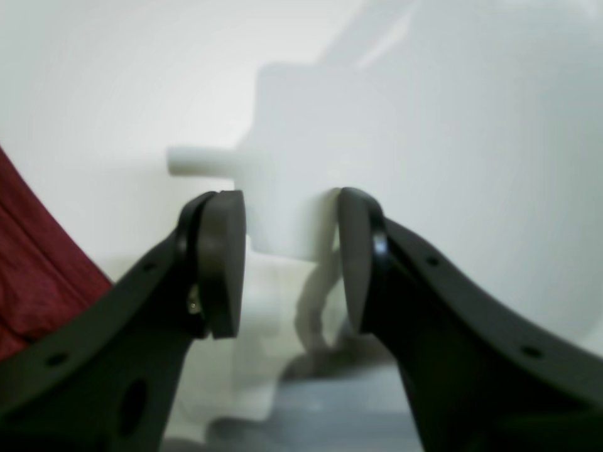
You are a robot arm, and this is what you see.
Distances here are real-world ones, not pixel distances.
<question>How far apart, point to point, are the point at [382, 285] and the point at [90, 31]?</question>
<answer>About 12.2 centimeters apart.</answer>
<question>What's the as-the-crow-flies distance from the point at [23, 88] to the point at [322, 314]?</question>
<answer>approx 14.6 centimeters</answer>
<question>Straight-line distance, the point at [164, 19] to the point at [208, 31]?</question>
<answer>~1.4 centimeters</answer>
